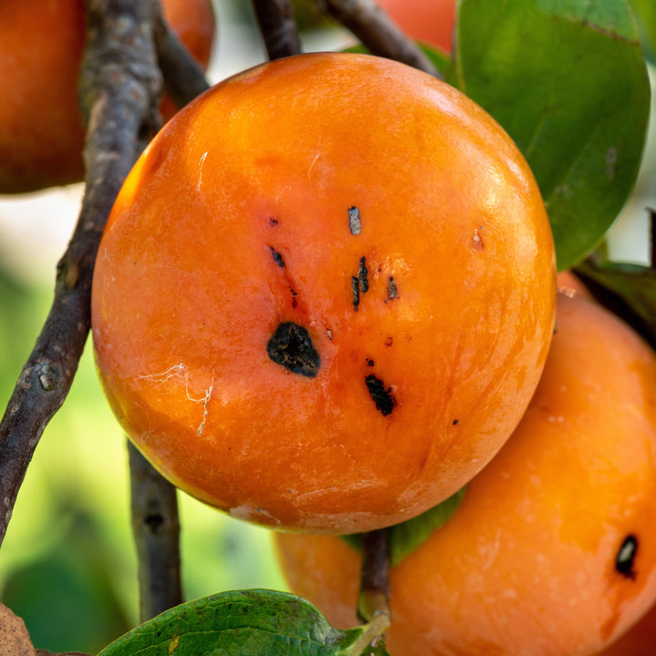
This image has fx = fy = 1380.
Am I right that the persimmon near (325, 293) is closer to the camera than the green leaf near (415, 528), or not? (yes/no)
yes
Please report the distance between the lens and the spot at (281, 255). Answer in metres. Number only.
0.188
The spot at (426, 289) vs the spot at (584, 357): is the first one nearer the camera? (yes/no)
yes
Need to know the nearer one: the spot at (417, 207) or the fruit stem near (374, 576).
spot at (417, 207)
depth of the thin twig near (155, 537)
Answer in metres. Number only.
0.256
Checking: how far is the green leaf near (415, 528) from the persimmon near (325, 293), in metres? Number only.
0.064
